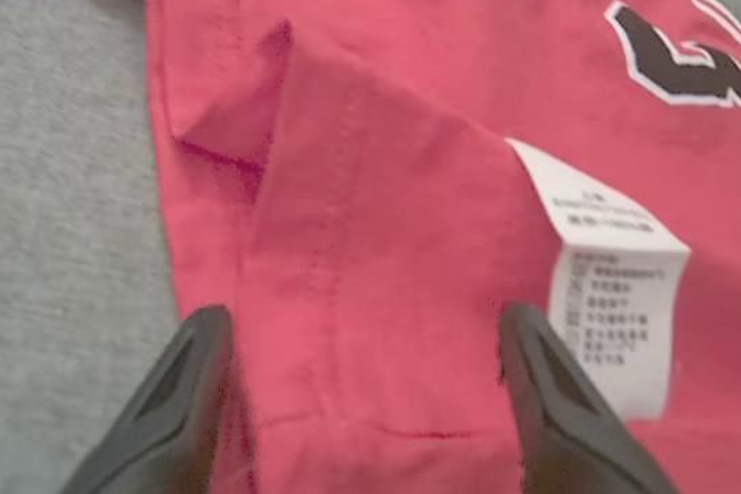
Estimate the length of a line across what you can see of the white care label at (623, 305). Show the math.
True span ≈ 4.6 cm
Edge pixels: (596, 181), (648, 419)
Span in the image = √((648 − 596)² + (419 − 181)²) = 244 px
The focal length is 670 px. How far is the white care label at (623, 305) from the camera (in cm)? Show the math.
Distance = focal length × true span / span in the image = 670 × 4.6 / 244 = 12.6 cm
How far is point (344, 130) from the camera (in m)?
0.123
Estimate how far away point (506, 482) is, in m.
0.110
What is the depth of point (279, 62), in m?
0.121
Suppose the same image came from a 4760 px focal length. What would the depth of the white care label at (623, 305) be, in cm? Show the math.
Distance = focal length × true span / span in the image = 4760 × 4.6 / 244 = 89.7 cm
